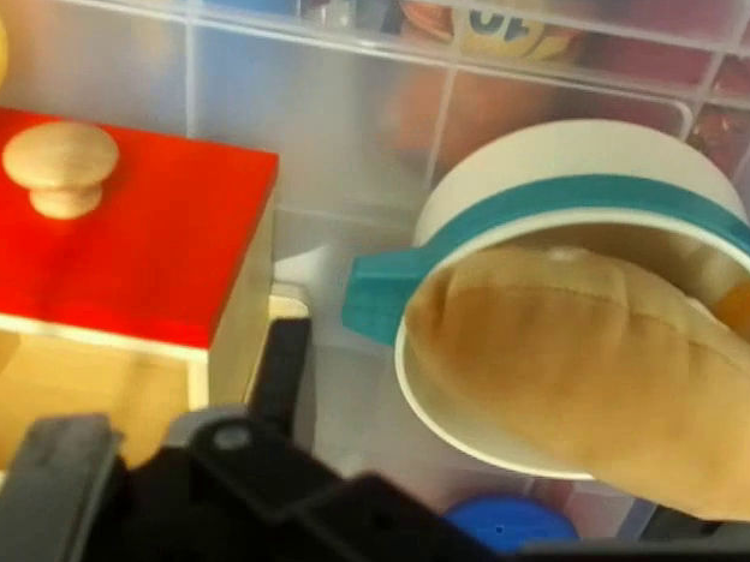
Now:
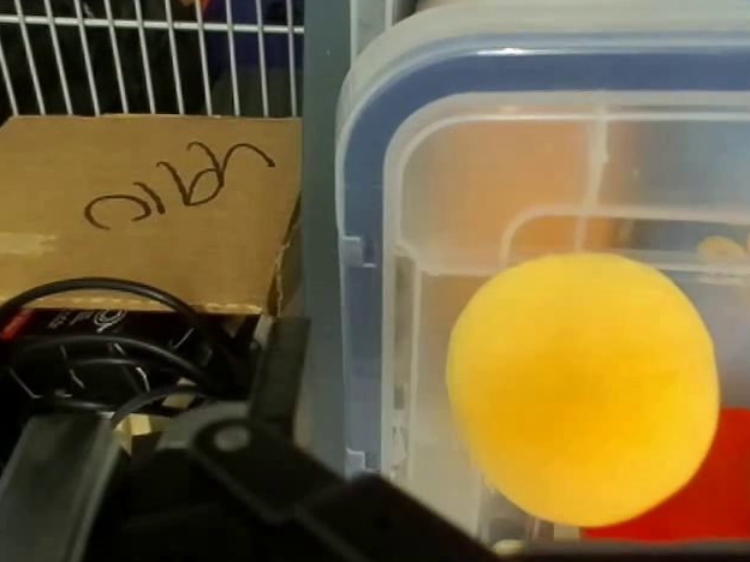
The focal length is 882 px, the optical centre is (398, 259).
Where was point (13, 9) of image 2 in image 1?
out of view
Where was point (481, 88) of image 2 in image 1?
out of view
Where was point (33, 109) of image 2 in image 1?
out of view
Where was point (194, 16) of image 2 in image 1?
out of view
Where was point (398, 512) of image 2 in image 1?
on the gripper
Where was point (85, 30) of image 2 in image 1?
out of view
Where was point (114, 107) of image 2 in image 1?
out of view
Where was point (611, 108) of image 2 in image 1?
out of view
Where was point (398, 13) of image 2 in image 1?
out of view
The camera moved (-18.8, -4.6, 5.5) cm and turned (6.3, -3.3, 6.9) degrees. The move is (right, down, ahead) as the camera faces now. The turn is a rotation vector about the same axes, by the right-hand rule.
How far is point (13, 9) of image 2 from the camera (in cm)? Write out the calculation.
In image 1: out of view, so can't triangulate
Depth ≈ 58.6 cm
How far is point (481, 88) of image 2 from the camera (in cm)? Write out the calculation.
In image 1: out of view, so can't triangulate
Depth ≈ 21.7 cm
